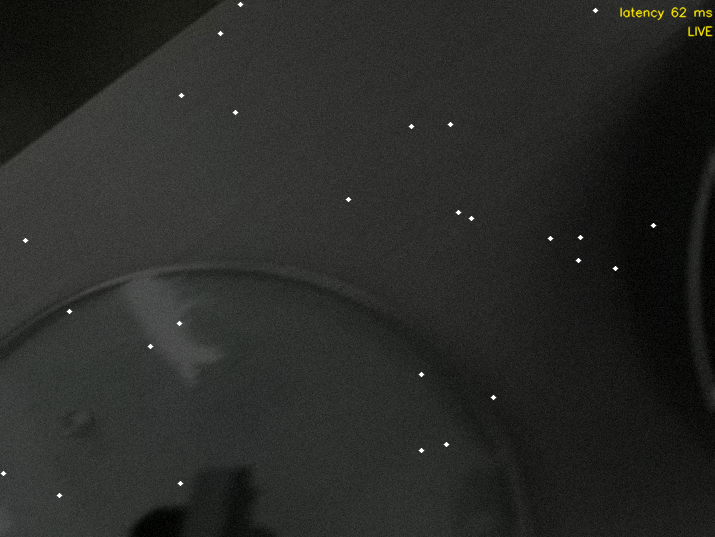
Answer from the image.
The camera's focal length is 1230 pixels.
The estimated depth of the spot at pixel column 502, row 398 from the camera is 0.49 meters.
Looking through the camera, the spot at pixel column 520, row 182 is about 0.48 meters away.
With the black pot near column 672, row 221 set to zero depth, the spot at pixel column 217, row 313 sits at 0.07 meters.
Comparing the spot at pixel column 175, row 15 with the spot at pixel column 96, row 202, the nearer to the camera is the spot at pixel column 96, row 202.
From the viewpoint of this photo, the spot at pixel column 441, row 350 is 0.48 meters away.
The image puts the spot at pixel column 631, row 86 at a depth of 0.48 meters.
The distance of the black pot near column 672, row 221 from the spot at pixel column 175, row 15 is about 1.06 meters.
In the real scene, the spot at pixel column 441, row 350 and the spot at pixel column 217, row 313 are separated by 0.09 meters, point to point.
